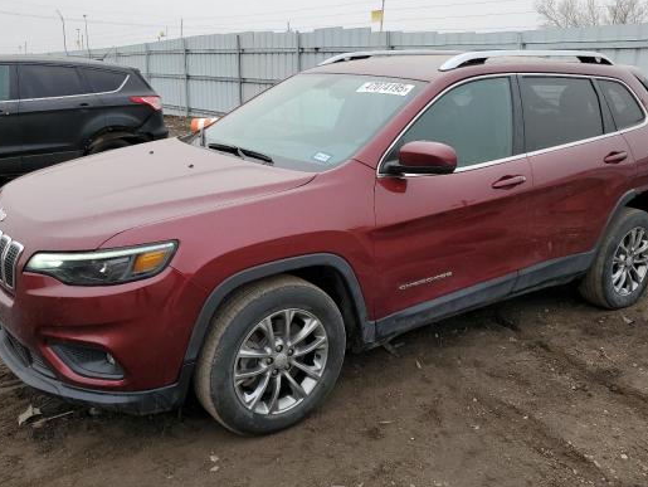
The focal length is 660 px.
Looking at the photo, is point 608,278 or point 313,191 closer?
point 313,191

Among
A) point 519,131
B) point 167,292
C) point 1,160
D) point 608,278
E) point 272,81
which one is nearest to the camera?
point 167,292

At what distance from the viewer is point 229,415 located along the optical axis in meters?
2.93

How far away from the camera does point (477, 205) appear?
142 inches

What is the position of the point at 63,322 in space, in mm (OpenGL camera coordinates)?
(-1045, -318, -2638)

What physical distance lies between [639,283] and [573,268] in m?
0.91

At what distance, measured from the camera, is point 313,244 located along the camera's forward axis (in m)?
3.00

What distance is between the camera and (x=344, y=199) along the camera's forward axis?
10.3ft

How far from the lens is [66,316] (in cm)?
262

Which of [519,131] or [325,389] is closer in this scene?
[325,389]

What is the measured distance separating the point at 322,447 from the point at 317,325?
1.87 feet

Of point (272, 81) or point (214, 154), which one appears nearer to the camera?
point (214, 154)

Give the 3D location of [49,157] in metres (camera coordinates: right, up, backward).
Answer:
(-3.44, 1.07, -8.28)

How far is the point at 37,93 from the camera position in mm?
8222

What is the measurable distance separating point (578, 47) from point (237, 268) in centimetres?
894

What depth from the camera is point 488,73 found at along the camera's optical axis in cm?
382

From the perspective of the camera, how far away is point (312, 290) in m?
3.06

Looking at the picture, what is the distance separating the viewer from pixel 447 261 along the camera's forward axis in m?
3.55

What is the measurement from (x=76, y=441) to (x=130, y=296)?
0.96 meters

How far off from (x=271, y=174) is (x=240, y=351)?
34.1 inches

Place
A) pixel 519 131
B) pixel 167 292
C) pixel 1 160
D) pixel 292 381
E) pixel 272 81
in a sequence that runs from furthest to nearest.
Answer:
pixel 272 81 > pixel 1 160 > pixel 519 131 > pixel 292 381 > pixel 167 292

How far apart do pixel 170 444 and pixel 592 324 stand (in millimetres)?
3041

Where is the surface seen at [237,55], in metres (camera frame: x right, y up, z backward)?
(-2.27, 4.89, -17.31)
